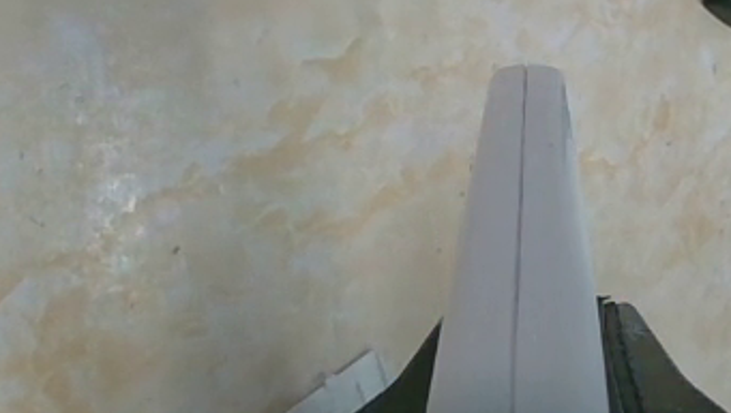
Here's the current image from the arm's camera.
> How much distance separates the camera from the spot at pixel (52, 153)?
29.1 cm.
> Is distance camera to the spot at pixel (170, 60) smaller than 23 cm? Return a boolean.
False
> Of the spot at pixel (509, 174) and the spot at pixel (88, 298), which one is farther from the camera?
The spot at pixel (88, 298).
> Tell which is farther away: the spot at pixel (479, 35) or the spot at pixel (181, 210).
The spot at pixel (479, 35).
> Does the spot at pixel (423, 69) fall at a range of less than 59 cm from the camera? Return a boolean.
True
